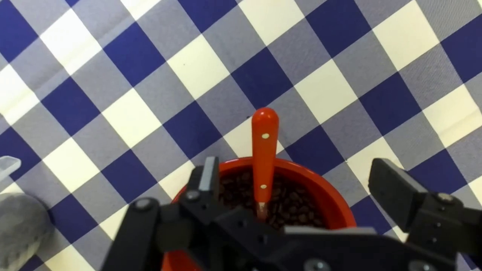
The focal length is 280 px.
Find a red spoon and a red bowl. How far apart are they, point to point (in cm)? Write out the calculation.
Red spoon: at (265, 121), depth: about 17.0 cm
Red bowl: at (332, 205), depth: about 22.2 cm
Gap in the image plane: about 8.7 cm
Depth gap = 22.2 - 17.0 = 5.2 cm
Straight-line distance = sqrt(gap in the image plane^2 + depth gap^2) = sqrt(8.7^2 + 5.2^2) = 10.1 cm
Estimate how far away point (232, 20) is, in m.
0.242
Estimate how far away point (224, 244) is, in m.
0.093
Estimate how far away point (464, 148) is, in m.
0.254
